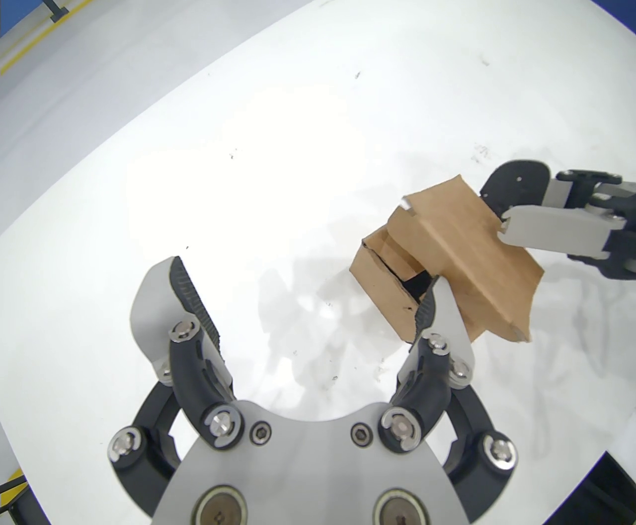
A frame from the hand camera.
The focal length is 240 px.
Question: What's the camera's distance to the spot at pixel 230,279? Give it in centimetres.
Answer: 23.2 cm.

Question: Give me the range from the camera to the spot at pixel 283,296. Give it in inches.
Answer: 8.9 in.

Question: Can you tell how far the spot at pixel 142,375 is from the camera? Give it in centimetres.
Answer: 21.8 cm.

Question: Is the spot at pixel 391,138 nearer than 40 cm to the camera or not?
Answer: Yes.

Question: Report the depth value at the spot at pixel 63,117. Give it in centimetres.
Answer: 118.2 cm.

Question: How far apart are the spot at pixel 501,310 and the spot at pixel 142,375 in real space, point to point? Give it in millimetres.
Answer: 284 mm.

